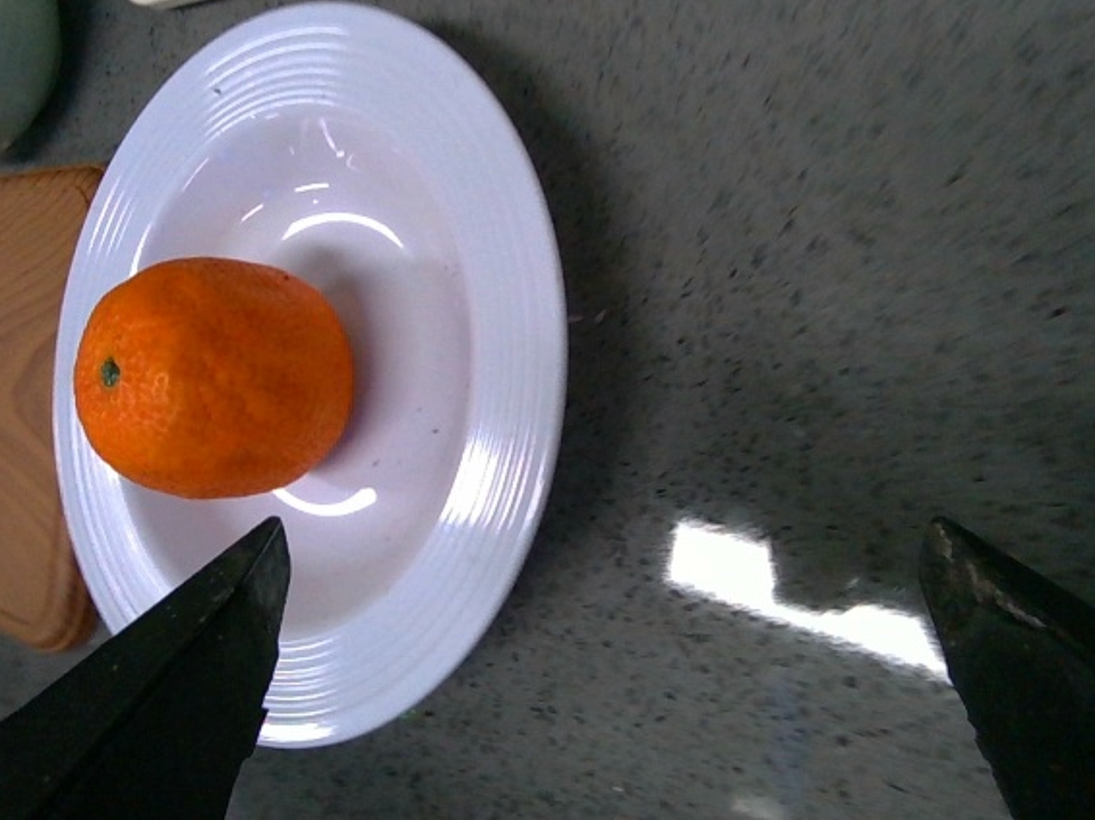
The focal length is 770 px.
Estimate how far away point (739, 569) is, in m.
0.187
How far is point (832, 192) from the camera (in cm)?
17.7
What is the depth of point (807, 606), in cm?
17.7
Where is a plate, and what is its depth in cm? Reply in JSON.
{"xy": [327, 147], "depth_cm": 24.7}
